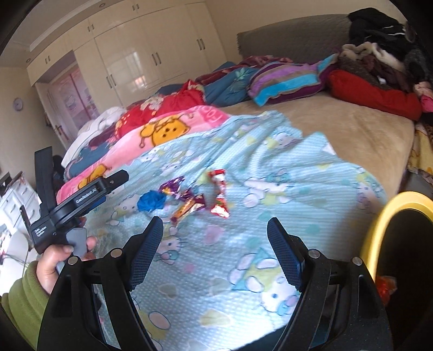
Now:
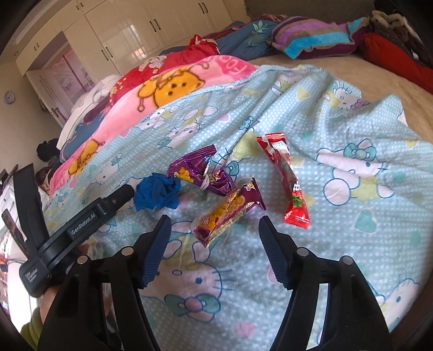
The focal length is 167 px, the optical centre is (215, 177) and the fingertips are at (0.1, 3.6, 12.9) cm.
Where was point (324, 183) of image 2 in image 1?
[243, 196]
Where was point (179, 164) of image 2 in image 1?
[165, 185]
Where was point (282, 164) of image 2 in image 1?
[219, 187]
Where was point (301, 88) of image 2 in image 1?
[251, 136]
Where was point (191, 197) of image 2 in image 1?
[170, 203]
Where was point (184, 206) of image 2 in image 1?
[166, 208]
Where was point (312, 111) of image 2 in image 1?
[251, 153]
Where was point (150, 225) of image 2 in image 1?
[146, 219]
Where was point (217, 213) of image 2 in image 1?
[181, 209]
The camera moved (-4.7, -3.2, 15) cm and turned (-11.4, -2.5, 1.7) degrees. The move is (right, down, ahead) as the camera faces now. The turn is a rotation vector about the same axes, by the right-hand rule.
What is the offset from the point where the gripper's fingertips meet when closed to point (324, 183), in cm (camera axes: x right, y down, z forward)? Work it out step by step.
In image 1: (243, 196)
Lens distortion: too large to triangulate
Depth ~ 14.3 cm
Right of the camera ~ 11.1 cm
Down from the camera ~ 0.6 cm
From the fingertips = (right, down, depth) - fingertips = (11.1, 0.6, 14.3) - (0.1, 3.6, 12.9) = (11.0, -3.0, 1.4) cm
Is that point where the fingertips would close? no
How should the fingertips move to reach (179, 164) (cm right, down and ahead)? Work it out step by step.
In image 1: (165, 185)
Lens distortion: too large to triangulate
Depth ~ 18.1 cm
Right of the camera = (x - centre x) * depth / focal length = (179 - 215) * 18.1 / 167 = -3.9 cm
Down from the camera = (y - centre y) * depth / focal length = (164 - 177) * 18.1 / 167 = -1.4 cm
From the fingertips = (right, down, depth) - fingertips = (-3.9, -1.4, 18.1) - (0.1, 3.6, 12.9) = (-4.0, -5.0, 5.2) cm
Is that point where the fingertips would close? no
